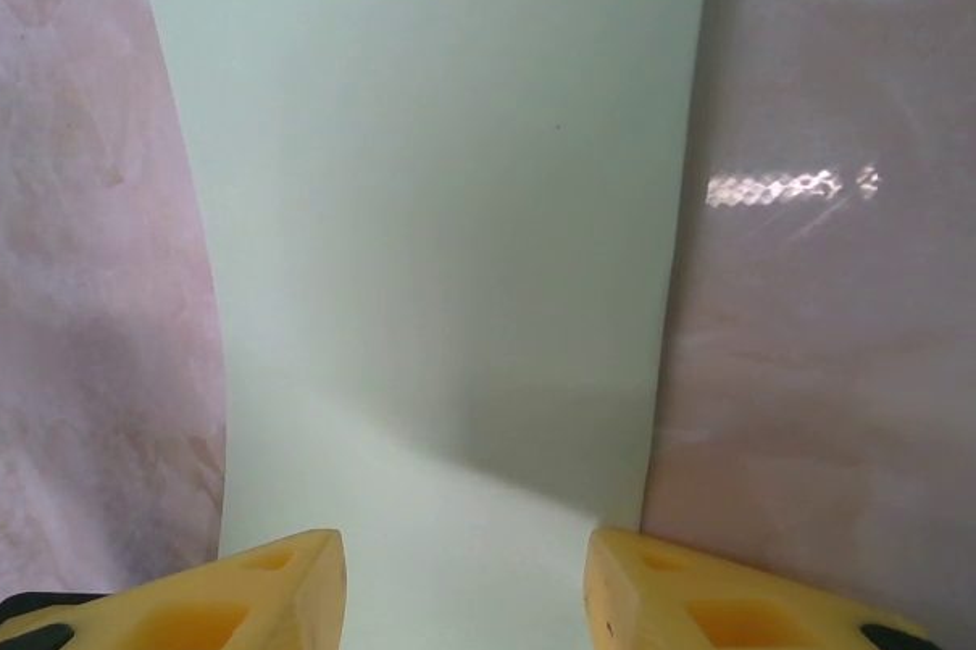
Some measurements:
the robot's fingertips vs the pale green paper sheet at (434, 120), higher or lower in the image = Lower
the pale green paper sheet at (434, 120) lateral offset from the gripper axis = Left 0.5 centimetres
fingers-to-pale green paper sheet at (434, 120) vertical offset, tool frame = Up 5.9 centimetres
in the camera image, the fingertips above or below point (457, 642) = Above
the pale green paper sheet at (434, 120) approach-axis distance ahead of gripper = 2.6 centimetres
